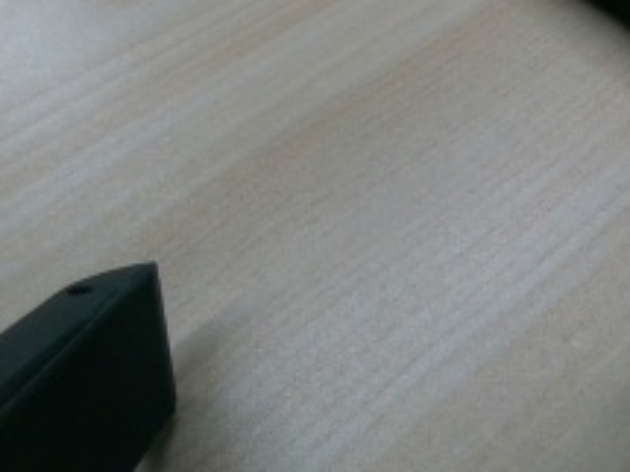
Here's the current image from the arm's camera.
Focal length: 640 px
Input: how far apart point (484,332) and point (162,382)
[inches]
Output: 2.0
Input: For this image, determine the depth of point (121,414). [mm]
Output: 79
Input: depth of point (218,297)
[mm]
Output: 114
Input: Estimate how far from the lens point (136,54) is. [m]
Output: 0.142
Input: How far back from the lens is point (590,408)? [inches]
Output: 3.7
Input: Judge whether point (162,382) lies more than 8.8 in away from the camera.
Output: No.
